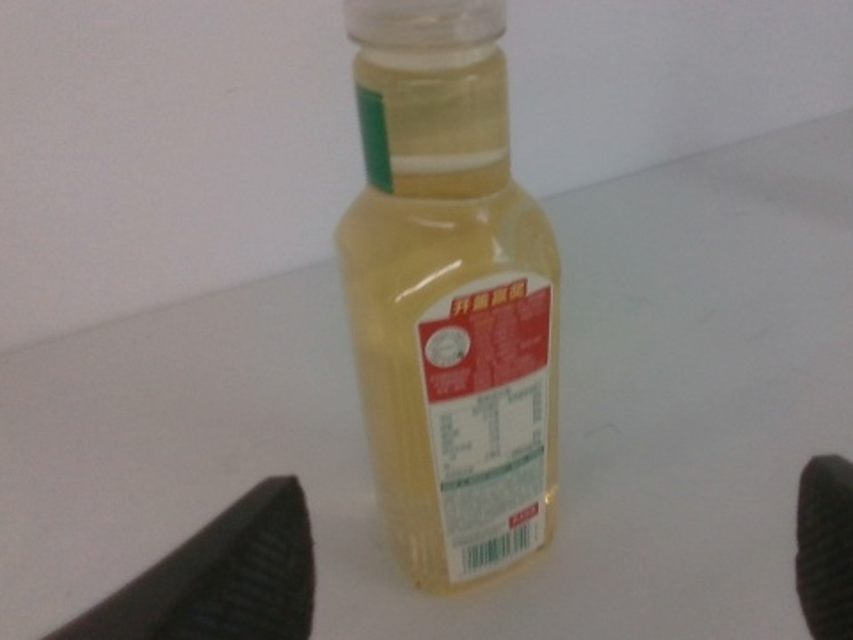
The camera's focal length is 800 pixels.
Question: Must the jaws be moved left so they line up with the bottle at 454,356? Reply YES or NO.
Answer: YES.

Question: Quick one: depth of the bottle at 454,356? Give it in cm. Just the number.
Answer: 23.2

